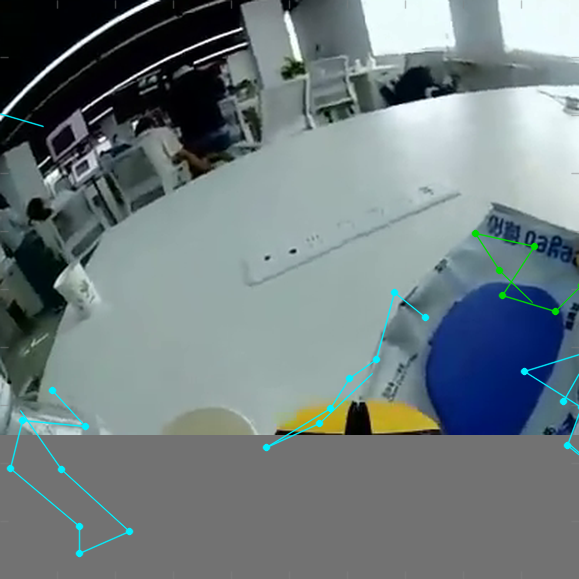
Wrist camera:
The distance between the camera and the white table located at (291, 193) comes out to five hundred twenty-one millimetres.
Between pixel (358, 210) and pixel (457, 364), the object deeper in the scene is pixel (358, 210).
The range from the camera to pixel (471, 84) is two thousand twenty-six millimetres.
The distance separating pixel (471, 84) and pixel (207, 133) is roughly two thousand two hundred five millimetres.
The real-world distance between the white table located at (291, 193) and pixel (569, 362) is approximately four hundred sixty-three millimetres.
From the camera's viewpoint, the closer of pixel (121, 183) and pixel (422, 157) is pixel (422, 157).
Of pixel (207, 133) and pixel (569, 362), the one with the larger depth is pixel (207, 133).
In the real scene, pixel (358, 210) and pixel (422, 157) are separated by one hundred ninety-four millimetres, point to point.
